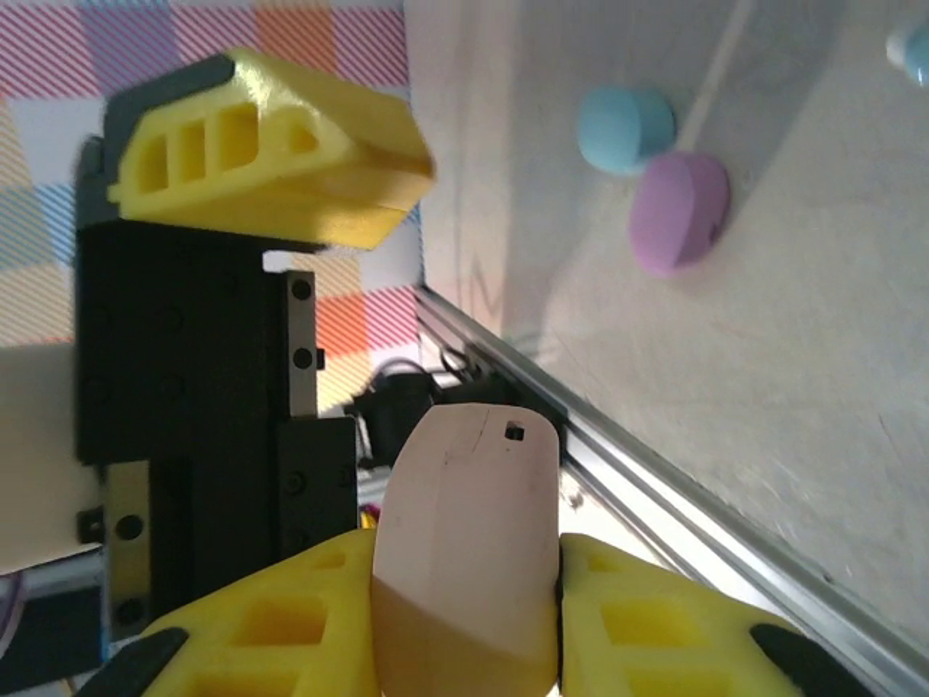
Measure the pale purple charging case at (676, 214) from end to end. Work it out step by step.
True size ≈ 5.7 cm
Opposite edges: (658, 275), (696, 154)
Apparent size = √((696 − 658)² + (275 − 154)²) = 127 px
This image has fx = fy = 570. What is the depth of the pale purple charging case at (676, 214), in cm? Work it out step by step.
Distance = focal length × true size ÷ apparent size = 570 × 5.7 ÷ 127 = 25.6 cm
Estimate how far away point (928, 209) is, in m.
0.19
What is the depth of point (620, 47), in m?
0.31
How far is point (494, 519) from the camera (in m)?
0.07
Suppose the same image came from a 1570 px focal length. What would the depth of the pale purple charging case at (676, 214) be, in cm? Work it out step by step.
Distance = focal length × true size ÷ apparent size = 1570 × 5.7 ÷ 127 = 70.5 cm
